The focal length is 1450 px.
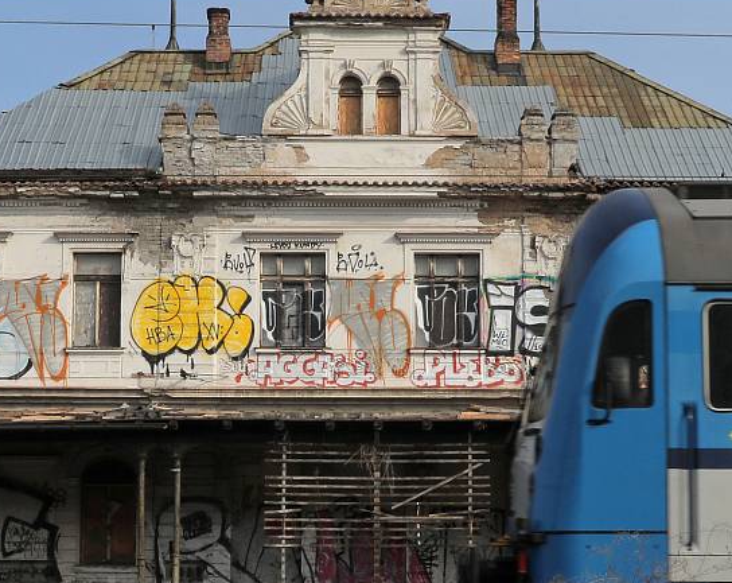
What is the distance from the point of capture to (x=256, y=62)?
2773 centimetres

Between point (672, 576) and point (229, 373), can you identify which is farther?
point (229, 373)

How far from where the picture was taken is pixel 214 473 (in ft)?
77.3

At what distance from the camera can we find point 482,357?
23.6 metres

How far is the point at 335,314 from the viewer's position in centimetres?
2375

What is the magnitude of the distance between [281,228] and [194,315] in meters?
2.02

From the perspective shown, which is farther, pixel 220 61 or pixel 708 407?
pixel 220 61

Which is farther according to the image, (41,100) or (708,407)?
(41,100)

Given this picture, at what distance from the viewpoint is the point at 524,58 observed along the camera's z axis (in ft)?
92.8

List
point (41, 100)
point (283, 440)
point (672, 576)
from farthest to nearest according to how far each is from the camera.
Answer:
point (41, 100), point (283, 440), point (672, 576)

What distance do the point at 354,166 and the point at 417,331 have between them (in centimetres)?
292

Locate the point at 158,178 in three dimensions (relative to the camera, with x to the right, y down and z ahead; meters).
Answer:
(-3.45, -1.88, 24.20)

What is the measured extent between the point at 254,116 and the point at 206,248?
321cm

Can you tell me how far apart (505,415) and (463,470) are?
1373 millimetres

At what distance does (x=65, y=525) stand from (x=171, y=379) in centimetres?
290

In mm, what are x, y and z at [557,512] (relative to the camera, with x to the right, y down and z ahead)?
(1358, 1563, 10257)

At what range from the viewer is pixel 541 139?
23975 millimetres

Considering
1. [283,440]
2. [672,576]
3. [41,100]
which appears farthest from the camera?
[41,100]

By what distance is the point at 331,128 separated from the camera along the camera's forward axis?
24.1m

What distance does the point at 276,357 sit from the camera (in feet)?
77.6

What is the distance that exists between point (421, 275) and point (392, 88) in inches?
127

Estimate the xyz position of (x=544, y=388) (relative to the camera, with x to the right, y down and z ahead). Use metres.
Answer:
(1.35, 0.73, 10.94)

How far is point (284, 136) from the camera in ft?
78.9
